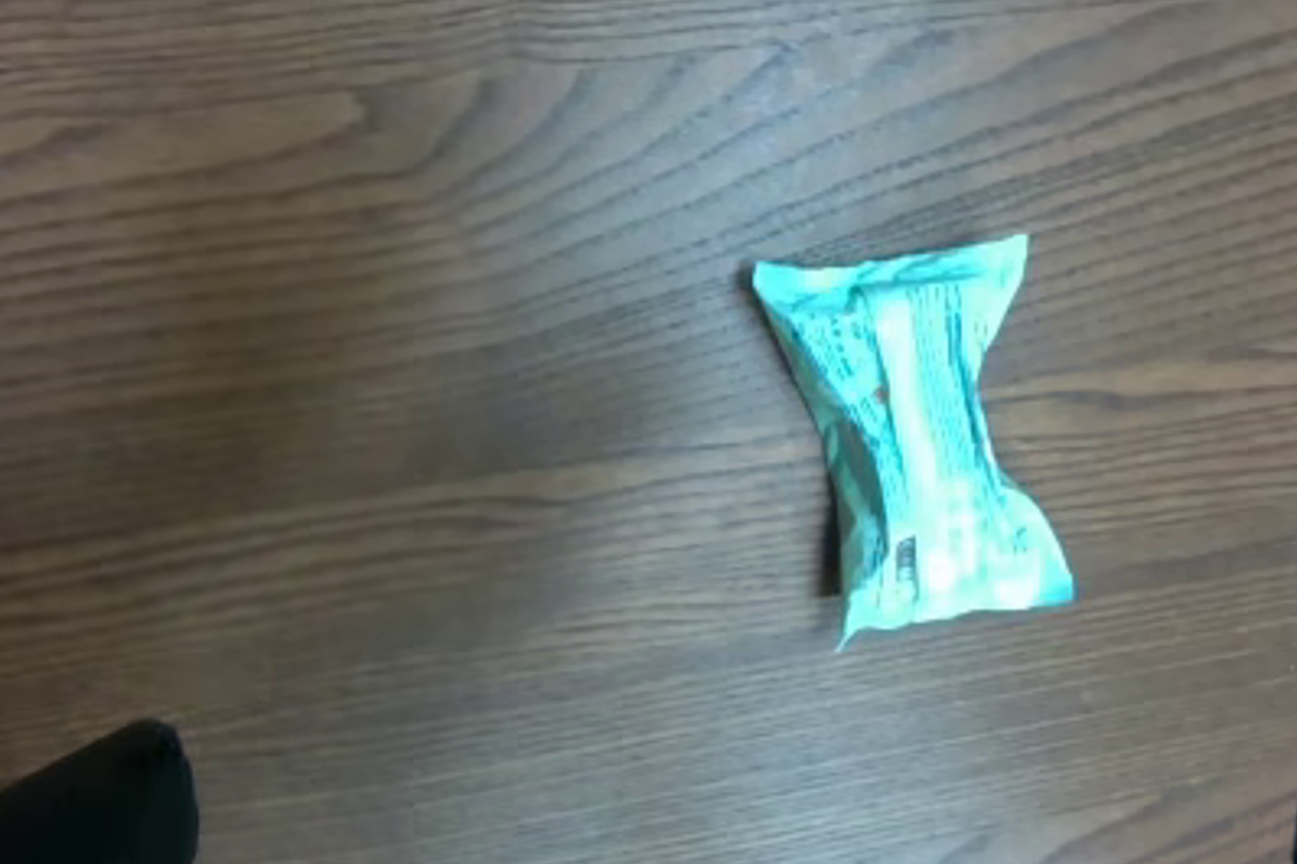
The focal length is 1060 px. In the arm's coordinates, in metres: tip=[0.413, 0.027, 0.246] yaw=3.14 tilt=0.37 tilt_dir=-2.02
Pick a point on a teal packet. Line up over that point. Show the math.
Teal packet: pixel (881, 324)
Spot straight below the gripper: (598, 416)
Gap right in the picture ≈ 0.088 m
Gap up in the picture ≈ 0.030 m
Picture right, in the arm's axes = (cos(yaw), sin(yaw)) = (cos(3.14), sin(3.14)) = (-1.000, 0.002)
Picture up, in the arm's axes = (-sin(yaw), cos(yaw)) = (-0.002, -1.000)
Move = gap right * picture right + gap up * picture up = 0.088 * (-1.000, 0.002) + 0.030 * (-0.002, -1.000) = (-0.088, -0.030) m
New position = tip + move = (0.413, 0.027) + (-0.088, -0.030) = (0.325, -0.003) m
Distance to move = sqrt((-0.088)^2 + (-0.030)^2) = 0.093 m
Lined up to begin with (within 0.02 m)? 0.093 >= 0.02, so no
